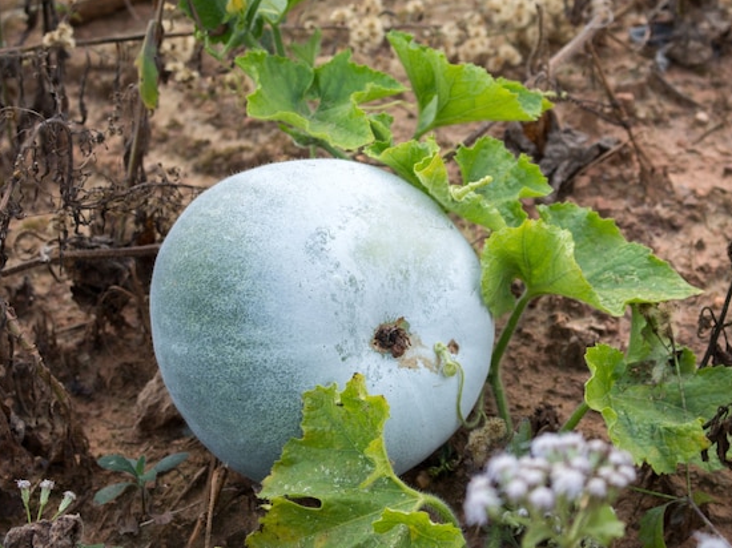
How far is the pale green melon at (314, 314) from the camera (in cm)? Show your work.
Opposite edges: (149, 321), (493, 321)
Real size ~ 24.3 cm
Size in pixels = 493 - 149 = 344 px
Focal length ~ 1190 px
Depth = focal length * real size / size in pixels = 1190 * 24.3 / 344 = 84.1 cm
